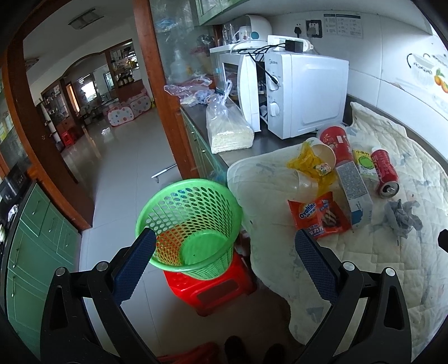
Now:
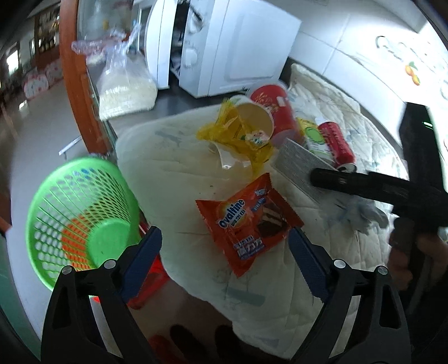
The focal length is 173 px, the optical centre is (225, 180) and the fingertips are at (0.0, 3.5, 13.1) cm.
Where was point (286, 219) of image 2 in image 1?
[339, 220]
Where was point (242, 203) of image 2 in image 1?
[314, 204]
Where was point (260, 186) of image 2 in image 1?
[325, 198]
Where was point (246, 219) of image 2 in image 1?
[315, 214]
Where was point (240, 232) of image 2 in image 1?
[311, 220]
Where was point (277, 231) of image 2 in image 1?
[332, 225]
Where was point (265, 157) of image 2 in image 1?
[329, 181]
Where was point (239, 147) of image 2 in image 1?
[312, 173]
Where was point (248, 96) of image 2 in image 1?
[318, 136]
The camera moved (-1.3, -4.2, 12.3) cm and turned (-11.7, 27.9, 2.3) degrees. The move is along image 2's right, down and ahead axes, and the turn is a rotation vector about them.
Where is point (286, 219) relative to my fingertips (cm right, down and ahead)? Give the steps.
Match in image 1: (339, 220)
Lens distortion: too large to triangulate
Depth: about 18.6 cm
Right of the camera: about 7.0 cm
Down from the camera: about 4.4 cm
From the fingertips = (right, down, depth) - fingertips = (7.0, 4.4, 18.6) - (0.0, 3.5, 13.1) = (7.0, 0.9, 5.5) cm
Between the fingers? no
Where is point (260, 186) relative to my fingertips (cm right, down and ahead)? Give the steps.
Match in image 1: (325, 198)
Lens distortion: too large to triangulate
Depth: about 19.4 cm
Right of the camera = (x - centre x) * depth / focal length = (260 - 225) * 19.4 / 173 = 3.9 cm
Down from the camera = (y - centre y) * depth / focal length = (186 - 180) * 19.4 / 173 = 0.7 cm
From the fingertips = (right, down, depth) - fingertips = (3.9, 0.7, 19.4) - (0.0, 3.5, 13.1) = (3.9, -2.8, 6.3) cm
Between the fingers? no
